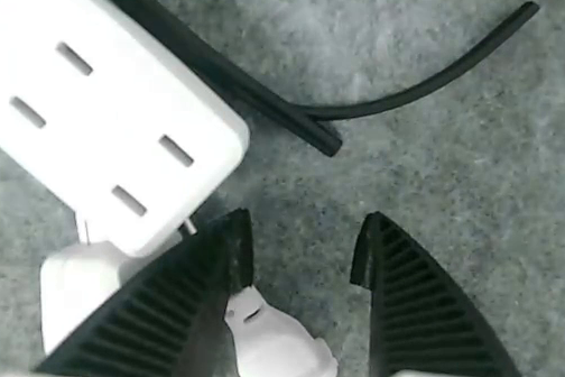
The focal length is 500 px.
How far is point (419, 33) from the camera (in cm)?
13.0
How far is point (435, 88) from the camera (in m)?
0.13
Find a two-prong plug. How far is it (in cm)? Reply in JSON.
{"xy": [274, 359], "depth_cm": 11.8}
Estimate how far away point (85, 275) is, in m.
0.10
